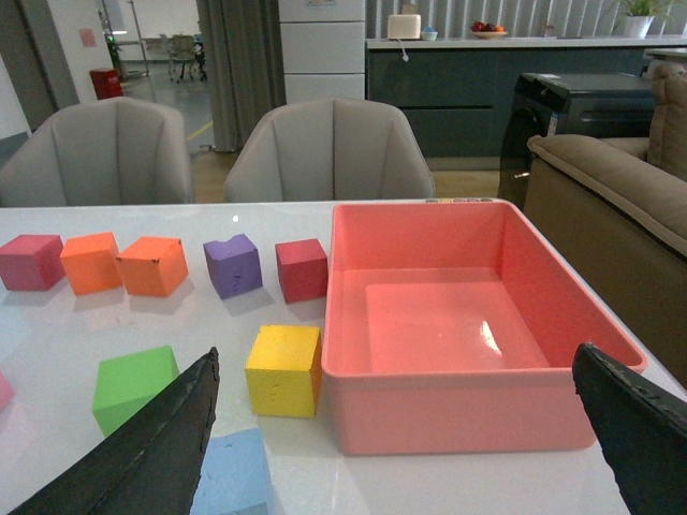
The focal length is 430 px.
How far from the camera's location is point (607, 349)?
0.358 m

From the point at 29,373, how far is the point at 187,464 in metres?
0.500

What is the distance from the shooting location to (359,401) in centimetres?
32.6

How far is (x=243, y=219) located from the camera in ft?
2.643

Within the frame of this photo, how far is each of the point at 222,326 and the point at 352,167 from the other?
61.5 centimetres

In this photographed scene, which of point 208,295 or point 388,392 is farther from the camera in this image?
point 208,295

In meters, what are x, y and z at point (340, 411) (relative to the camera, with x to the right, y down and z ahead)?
(-0.003, 0.117, 0.335)

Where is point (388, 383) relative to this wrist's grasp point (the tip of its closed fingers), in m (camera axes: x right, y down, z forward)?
(0.024, 0.067, 0.215)

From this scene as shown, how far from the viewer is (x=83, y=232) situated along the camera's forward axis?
77.0cm

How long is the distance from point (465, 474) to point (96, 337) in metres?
0.443

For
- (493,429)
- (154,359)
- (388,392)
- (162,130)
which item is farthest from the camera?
(162,130)

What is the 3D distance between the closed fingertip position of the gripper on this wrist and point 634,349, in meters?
0.316

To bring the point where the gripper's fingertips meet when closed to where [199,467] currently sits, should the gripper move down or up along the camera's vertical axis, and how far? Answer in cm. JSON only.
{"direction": "down", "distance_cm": 2.0}

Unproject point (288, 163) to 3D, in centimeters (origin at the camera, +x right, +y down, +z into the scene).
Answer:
(-13.4, -23.7, 102.4)

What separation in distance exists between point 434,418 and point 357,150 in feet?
2.586

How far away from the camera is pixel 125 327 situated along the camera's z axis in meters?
0.532

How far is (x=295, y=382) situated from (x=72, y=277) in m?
0.388

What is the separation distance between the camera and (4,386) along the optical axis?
42.4 cm

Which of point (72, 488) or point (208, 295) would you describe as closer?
point (72, 488)

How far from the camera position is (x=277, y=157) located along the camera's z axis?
1.018 metres

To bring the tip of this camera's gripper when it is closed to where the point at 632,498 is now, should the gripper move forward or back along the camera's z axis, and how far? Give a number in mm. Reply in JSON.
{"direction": "back", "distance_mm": 18}

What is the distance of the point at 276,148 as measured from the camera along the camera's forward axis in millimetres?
1014

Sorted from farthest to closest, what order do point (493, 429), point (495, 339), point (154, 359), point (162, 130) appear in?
point (162, 130)
point (495, 339)
point (154, 359)
point (493, 429)

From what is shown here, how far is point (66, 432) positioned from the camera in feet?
1.303

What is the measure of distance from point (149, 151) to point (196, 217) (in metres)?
0.328

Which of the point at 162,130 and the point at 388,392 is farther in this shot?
the point at 162,130

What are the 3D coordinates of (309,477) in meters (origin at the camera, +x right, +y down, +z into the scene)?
(-0.029, 0.180, 0.355)
